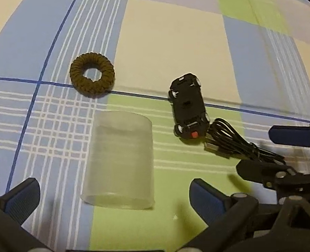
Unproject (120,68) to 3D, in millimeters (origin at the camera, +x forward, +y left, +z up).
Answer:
(270, 37, 62)

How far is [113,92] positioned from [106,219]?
0.125 meters

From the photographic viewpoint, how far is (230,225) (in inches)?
3.10

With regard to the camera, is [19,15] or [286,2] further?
[286,2]

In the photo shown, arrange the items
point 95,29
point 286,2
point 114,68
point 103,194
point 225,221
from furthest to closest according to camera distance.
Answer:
point 286,2 > point 95,29 > point 114,68 > point 103,194 > point 225,221

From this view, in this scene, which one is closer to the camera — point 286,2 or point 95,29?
point 95,29

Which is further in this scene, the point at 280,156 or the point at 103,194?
the point at 280,156

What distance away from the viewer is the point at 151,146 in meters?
0.233

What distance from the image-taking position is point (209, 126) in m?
0.237

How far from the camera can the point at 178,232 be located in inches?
7.88

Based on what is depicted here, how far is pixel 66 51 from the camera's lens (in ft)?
0.874

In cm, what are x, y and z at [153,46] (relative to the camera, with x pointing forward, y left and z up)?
(29.7, 0.1, 9.4)

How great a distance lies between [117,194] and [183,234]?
0.215 feet

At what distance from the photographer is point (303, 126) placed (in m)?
0.205

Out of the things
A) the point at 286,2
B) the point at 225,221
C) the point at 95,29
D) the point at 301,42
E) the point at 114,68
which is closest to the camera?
the point at 225,221

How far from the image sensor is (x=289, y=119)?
293 millimetres

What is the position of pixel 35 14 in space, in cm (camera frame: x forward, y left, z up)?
(28.5, 15.2, 14.6)

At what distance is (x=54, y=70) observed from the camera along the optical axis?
25.1 centimetres

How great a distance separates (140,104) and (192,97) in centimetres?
5.2

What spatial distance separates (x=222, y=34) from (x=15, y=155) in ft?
1.002

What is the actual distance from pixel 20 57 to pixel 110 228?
0.671ft

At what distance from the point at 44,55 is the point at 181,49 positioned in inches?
6.41

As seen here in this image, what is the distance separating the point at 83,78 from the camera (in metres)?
0.238
